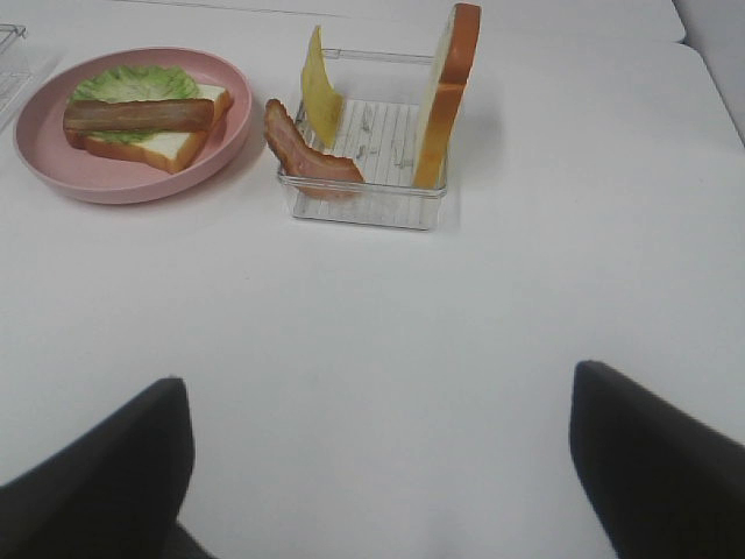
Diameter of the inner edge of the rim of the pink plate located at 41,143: 197 mm
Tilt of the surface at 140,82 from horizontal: 2 deg
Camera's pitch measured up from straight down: 38 deg
